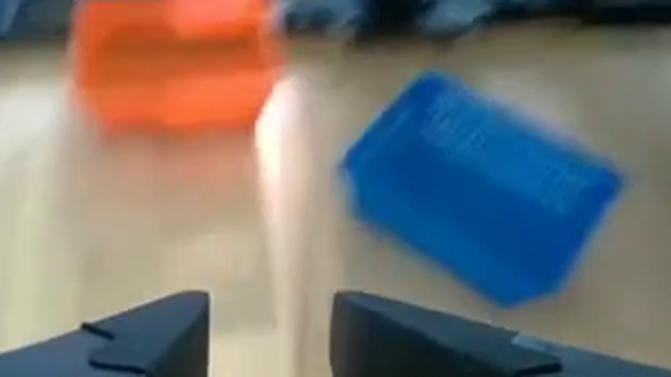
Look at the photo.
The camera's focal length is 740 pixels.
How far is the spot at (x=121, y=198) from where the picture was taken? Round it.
Somewhere near 0.55 meters.
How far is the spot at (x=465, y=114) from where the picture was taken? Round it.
Somewhere near 0.56 meters.
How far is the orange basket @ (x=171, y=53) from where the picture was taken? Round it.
Somewhere near 0.63 meters.
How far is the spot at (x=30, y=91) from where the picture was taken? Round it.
Somewhere near 0.61 meters.
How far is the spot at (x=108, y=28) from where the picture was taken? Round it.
Somewhere near 0.60 meters.
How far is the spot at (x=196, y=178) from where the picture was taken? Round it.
Somewhere near 0.57 meters.
